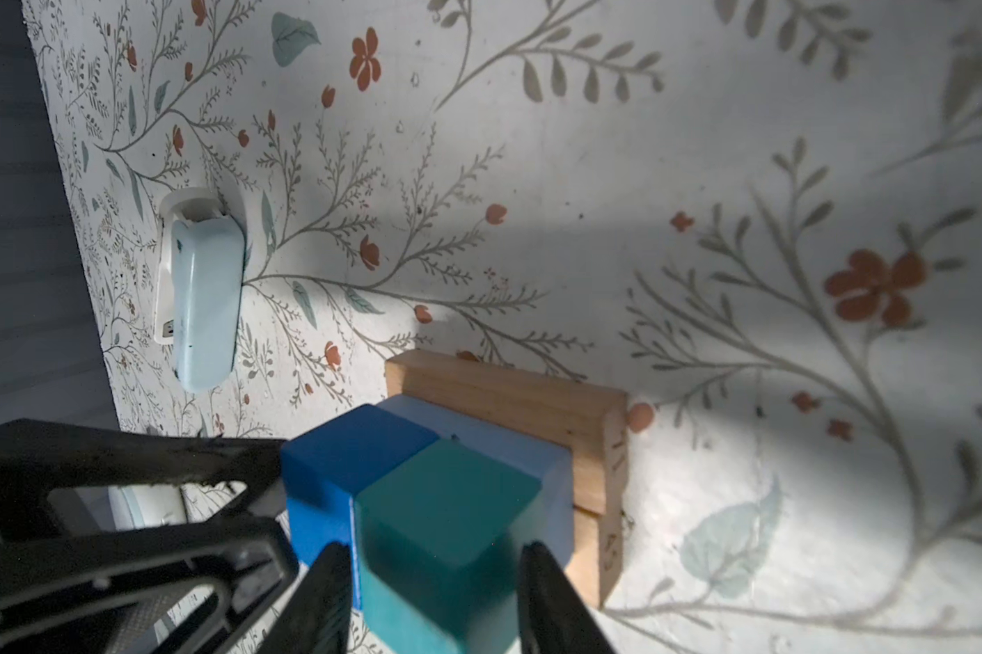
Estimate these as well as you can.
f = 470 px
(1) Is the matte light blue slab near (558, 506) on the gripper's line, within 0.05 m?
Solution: yep
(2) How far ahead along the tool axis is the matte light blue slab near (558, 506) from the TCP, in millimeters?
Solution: The matte light blue slab near (558, 506): 15 mm.
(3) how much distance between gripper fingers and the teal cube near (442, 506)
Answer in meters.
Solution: 0.012 m from the fingertips.
